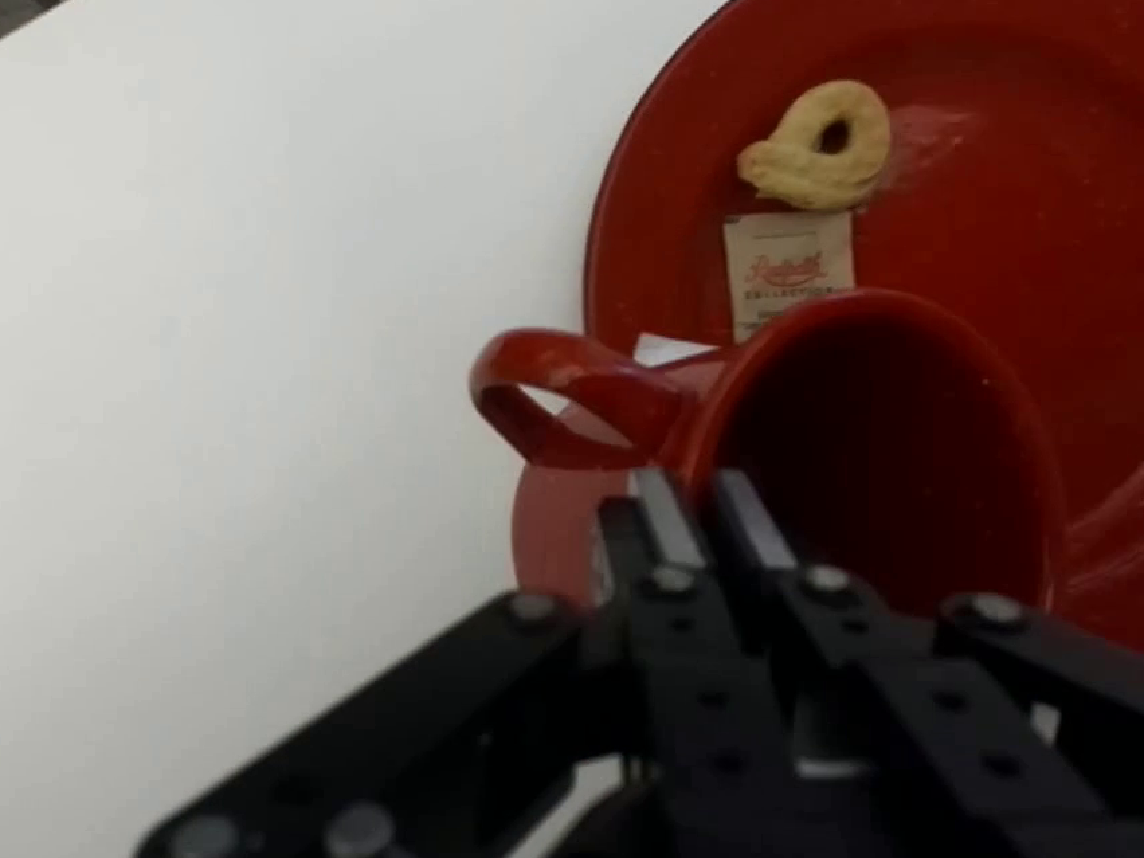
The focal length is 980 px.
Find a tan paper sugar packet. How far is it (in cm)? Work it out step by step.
Location: (787, 247)
Edges: (728, 279), (852, 267)
Size in pixels = √((852 - 728)² + (279 - 267)²) = 125 px
Actual size ≈ 4.2 cm
Depth = focal length · actual size / size in pixels = 980 · 4.2 / 125 = 32.9 cm
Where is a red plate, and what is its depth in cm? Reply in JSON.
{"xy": [1115, 207], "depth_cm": 33.7}
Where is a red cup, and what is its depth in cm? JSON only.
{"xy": [864, 404], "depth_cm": 22.3}
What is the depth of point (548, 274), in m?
0.347
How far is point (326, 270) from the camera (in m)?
0.349
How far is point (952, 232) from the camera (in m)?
0.339
